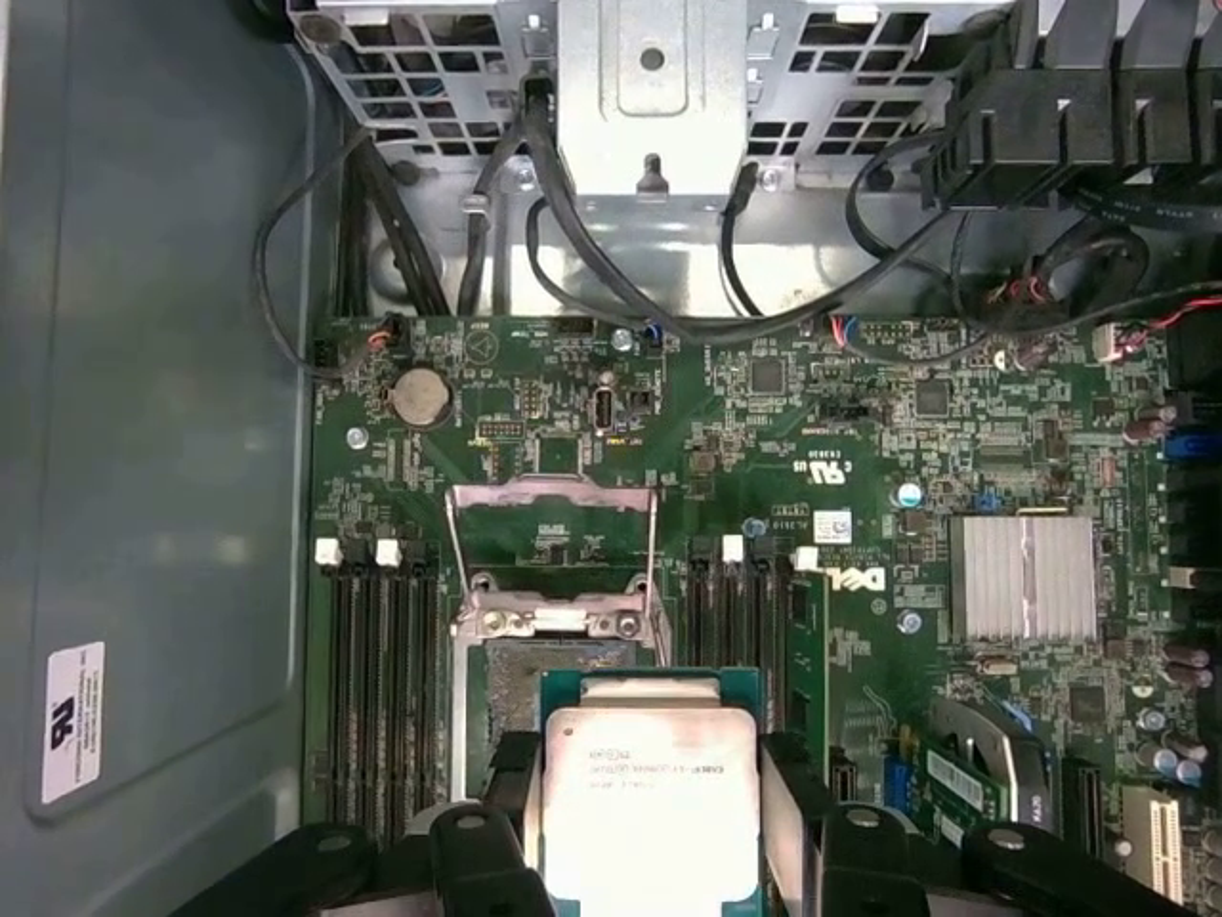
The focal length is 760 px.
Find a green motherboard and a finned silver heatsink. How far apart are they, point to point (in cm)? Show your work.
Green motherboard: pixel (799, 459), depth ~ 26.7 cm
Finned silver heatsink: pixel (1024, 568), depth ~ 25.2 cm
Offset across the image ~ 8.1 cm
Depth offset = 26.7 - 25.2 = 1.5 cm
Straight-line distance = sqrt(offset across the image**2 + depth offset**2) = sqrt(8.1**2 + 1.5**2) = 8.2 cm
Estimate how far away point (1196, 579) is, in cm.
25.5
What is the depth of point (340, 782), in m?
0.259
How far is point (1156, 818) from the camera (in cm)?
24.7
